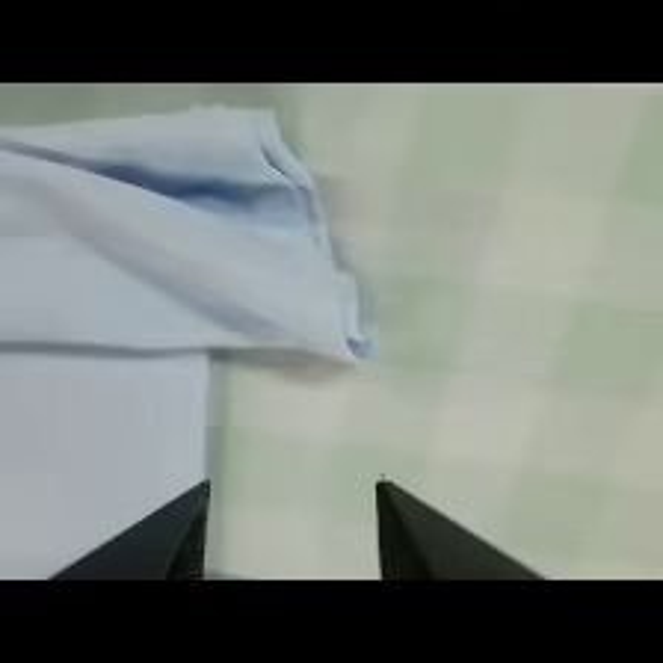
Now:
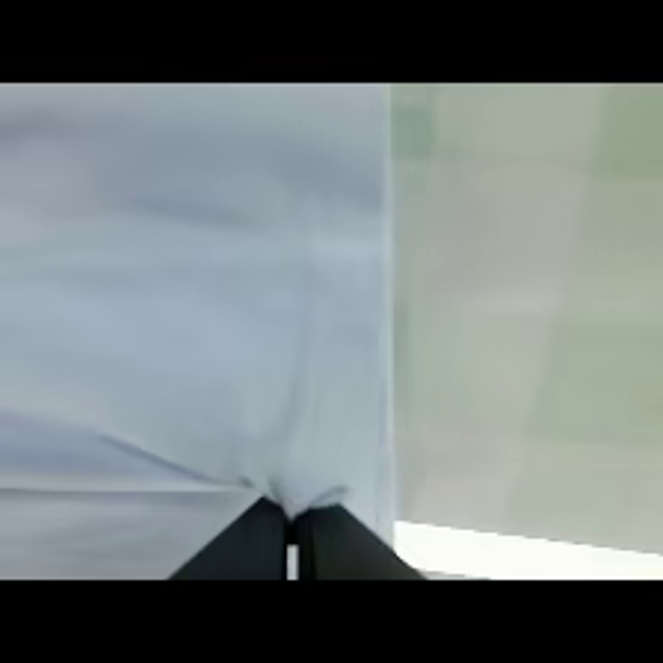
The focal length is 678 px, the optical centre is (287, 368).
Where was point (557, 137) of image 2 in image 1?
[592, 153]
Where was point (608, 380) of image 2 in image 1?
[626, 340]
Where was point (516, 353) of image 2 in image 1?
[556, 315]
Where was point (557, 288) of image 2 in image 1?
[589, 266]
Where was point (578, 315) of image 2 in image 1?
[604, 287]
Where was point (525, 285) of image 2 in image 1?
[565, 262]
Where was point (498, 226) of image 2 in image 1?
[546, 216]
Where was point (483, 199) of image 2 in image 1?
[536, 196]
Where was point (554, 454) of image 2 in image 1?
[583, 399]
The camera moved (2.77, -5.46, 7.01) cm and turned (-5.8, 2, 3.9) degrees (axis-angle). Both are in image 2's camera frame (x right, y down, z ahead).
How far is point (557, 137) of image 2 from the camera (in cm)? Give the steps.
Same point in image 1: (592, 153)
Lens distortion: small
Corrected for the turn = (592, 153) rotated by (5.8, -2, -3.9) degrees = (557, 58)
Disparity in y = 58 - 137 = -79 px
Pixels from centre = 58 - 368 = -310 px
Depth = (focal length * move down - pixels from centre * move ahead) / disparity = (678 * (-5.46) - (-310) * 7.01) / (-79) = (-3701.88 - (-2173.1)) / (-79) = -1528.78 / (-79) = 19.4 cm
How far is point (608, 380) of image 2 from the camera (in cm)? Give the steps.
Same point in image 1: (626, 340)
Lens distortion: small
Corrected for the turn = (626, 340) rotated by (5.8, -2, -3.9) degrees = (595, 250)
Disparity in y = 250 - 380 = -130 px
Pixels from centre = 250 - 368 = -118 px
Depth = (focal length * move down - pixels from centre * move ahead) / disparity = (678 * (-5.46) - (-118) * 7.01) / (-130) = (-3701.88 - (-827.18)) / (-130) = -2874.7 / (-130) = 22.1 cm
